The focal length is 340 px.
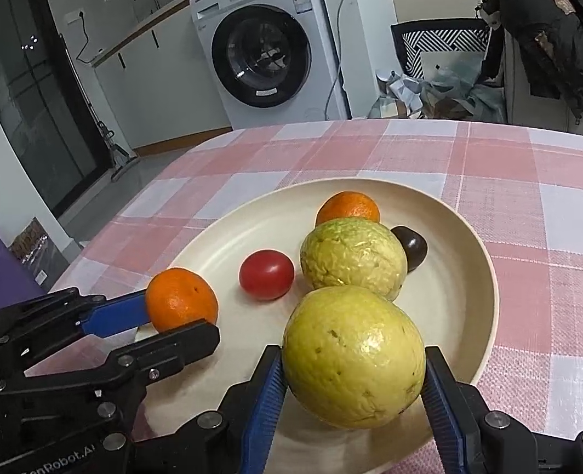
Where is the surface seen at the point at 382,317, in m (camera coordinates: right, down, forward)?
(0.027, 0.024, 0.096)

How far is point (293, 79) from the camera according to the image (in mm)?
1331

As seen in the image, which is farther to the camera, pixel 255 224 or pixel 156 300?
pixel 255 224

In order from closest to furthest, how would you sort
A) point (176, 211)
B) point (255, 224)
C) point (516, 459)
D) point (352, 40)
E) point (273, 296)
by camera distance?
1. point (516, 459)
2. point (273, 296)
3. point (255, 224)
4. point (176, 211)
5. point (352, 40)

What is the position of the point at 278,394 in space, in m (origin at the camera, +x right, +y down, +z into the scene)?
(-0.005, 0.050, 0.099)

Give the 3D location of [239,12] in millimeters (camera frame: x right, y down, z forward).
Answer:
(-267, -959, 1199)

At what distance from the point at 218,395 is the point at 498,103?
1502 millimetres

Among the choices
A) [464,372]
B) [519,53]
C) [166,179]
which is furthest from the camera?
[519,53]

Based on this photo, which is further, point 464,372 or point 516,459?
point 464,372

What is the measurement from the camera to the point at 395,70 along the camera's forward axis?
4.839 feet

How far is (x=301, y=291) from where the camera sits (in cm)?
19.6

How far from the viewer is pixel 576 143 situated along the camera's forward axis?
230 millimetres

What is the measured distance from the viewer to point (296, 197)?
0.810 feet

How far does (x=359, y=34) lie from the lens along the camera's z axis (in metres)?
1.151

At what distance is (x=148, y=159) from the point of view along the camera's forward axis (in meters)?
2.376

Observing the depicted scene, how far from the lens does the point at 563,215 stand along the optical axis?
175 millimetres

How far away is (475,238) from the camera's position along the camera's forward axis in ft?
0.497

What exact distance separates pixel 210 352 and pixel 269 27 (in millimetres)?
1525

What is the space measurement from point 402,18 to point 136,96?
5.736 feet

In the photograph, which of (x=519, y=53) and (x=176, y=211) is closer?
(x=176, y=211)

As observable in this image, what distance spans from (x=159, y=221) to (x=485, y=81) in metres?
1.546

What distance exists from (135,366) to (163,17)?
6.570ft

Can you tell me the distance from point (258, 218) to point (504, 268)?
0.561 ft
